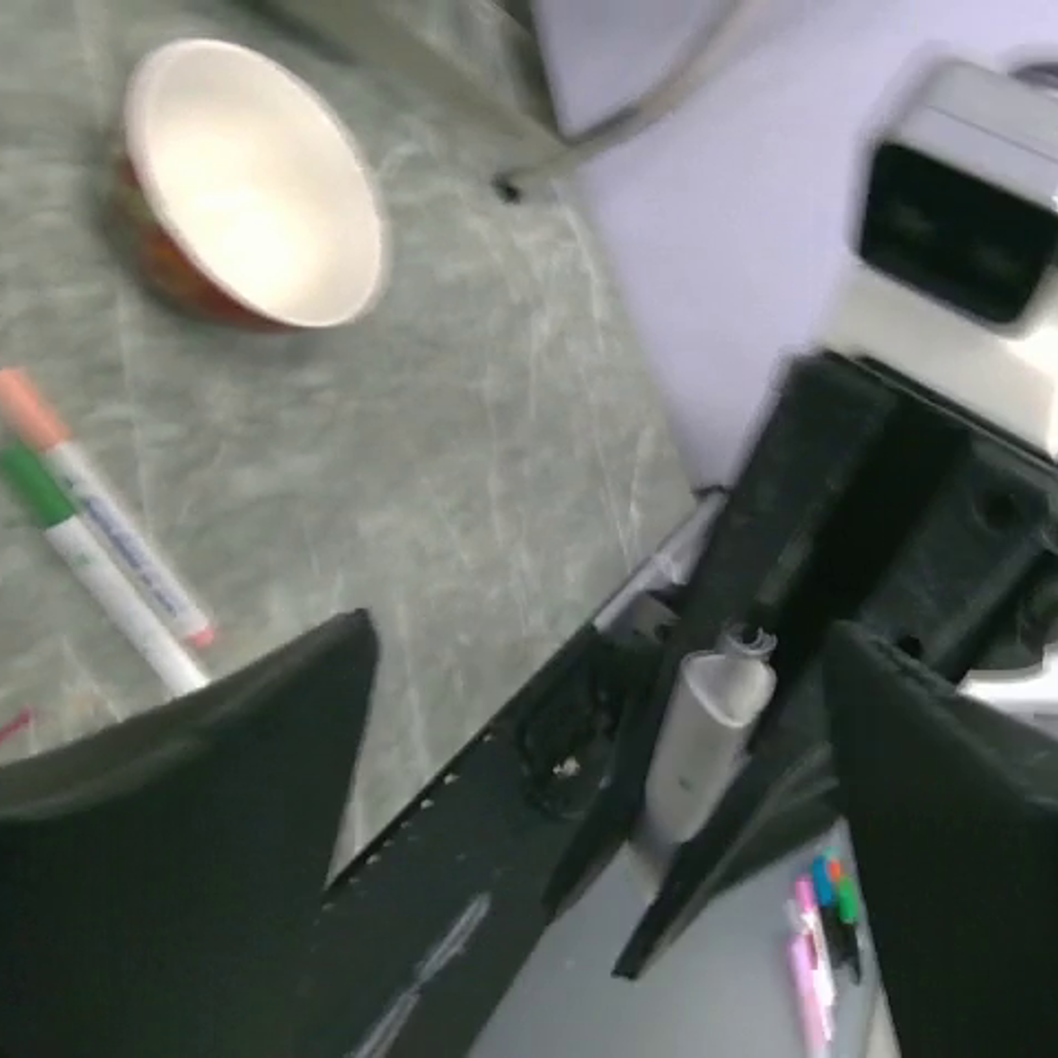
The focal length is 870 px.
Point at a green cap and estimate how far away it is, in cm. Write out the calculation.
Location: (31, 483)
Edges: (6, 448), (61, 520)
Apparent size = sqrt((61 - 6)^2 + (520 - 448)^2) = 91 px
Actual size ≈ 3.0 cm
Depth = focal length * actual size / apparent size = 870 * 3.0 / 91 = 28.7 cm
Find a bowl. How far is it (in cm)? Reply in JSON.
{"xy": [247, 203], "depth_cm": 38.8}
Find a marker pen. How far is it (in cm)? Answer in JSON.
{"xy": [12, 391], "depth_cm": 30.1}
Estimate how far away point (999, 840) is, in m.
0.078
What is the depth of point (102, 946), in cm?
7.4
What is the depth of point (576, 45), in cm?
71.2
